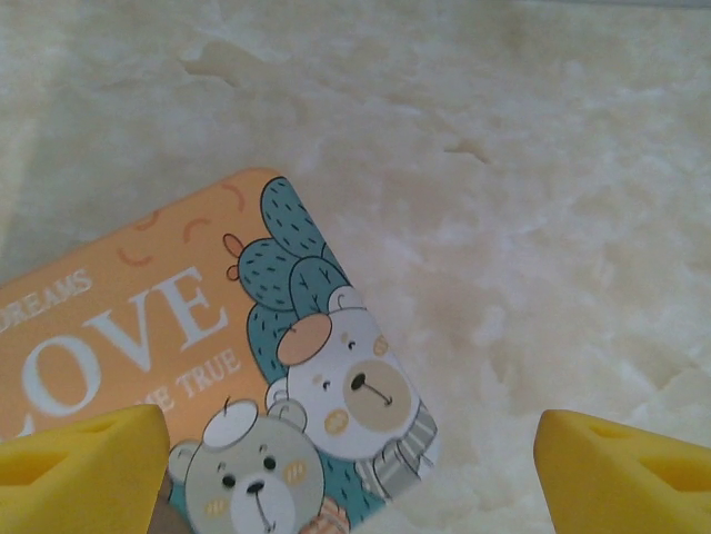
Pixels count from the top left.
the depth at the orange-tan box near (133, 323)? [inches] Maybe 5.8 inches.
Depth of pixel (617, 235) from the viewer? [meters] Roughly 0.266 meters.
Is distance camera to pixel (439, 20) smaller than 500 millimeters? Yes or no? yes
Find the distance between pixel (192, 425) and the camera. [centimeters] The camera is 14.3 centimeters from pixel (192, 425).
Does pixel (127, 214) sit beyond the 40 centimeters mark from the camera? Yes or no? no
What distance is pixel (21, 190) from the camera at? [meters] Somewhere near 0.223 meters.
